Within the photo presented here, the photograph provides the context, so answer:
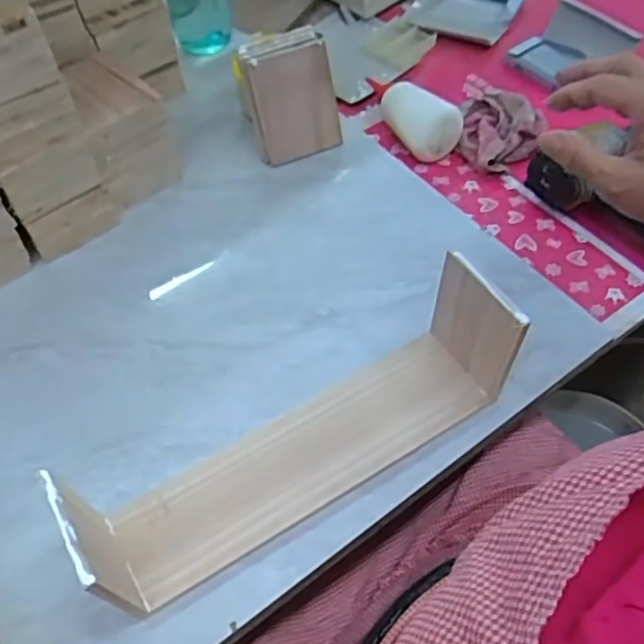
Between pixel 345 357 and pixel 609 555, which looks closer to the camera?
pixel 609 555

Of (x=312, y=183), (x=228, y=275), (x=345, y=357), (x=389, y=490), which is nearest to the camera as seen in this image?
(x=389, y=490)

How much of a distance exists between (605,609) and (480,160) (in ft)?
1.959

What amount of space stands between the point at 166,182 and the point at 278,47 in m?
0.183

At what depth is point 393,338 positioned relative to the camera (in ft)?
1.998

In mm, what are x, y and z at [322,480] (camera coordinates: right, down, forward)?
(1, 129, 523)

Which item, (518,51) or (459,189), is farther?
(518,51)

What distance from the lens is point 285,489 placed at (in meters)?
0.518

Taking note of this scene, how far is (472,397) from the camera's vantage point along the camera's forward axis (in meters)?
0.567

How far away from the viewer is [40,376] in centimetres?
59.7

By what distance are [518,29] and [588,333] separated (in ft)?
1.638

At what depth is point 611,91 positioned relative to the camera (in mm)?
438

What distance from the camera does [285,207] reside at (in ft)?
2.332

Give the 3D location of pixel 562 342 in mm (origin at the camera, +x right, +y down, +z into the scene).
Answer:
(221, 20, 605)

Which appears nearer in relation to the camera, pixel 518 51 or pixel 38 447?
pixel 38 447

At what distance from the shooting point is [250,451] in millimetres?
535

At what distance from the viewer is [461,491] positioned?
62.5cm

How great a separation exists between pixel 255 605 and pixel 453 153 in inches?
21.34

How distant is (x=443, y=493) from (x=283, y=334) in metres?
0.222

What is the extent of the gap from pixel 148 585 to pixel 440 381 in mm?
292

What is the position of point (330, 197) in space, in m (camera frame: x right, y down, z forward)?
(0.008, -0.131, 0.711)

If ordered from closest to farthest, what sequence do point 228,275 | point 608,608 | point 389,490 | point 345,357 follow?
point 608,608
point 389,490
point 345,357
point 228,275

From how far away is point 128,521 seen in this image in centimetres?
50.2
